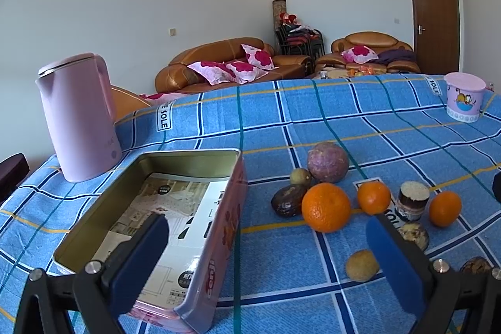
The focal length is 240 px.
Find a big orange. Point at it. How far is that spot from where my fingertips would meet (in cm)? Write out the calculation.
Where the fingertips would meet: at (266, 210), depth ≈ 13.1 cm
Big orange: at (326, 207), depth ≈ 19.9 cm
Forward = object depth − fingertip depth = 19.9 − 13.1 = 6.8 cm
Right of the fingertips ≈ 5.2 cm
Down from the fingertips ≈ 1.7 cm
Straight-line distance = √(forward² + right² + down²) = √(6.8² + 5.2² + 1.7²) = 8.7 cm
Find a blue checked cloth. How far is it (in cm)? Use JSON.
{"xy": [304, 325], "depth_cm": 13.3}
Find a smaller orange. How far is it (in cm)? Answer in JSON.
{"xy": [374, 194], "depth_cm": 21.3}
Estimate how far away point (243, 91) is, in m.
0.471
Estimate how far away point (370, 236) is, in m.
0.102
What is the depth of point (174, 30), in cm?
243.3
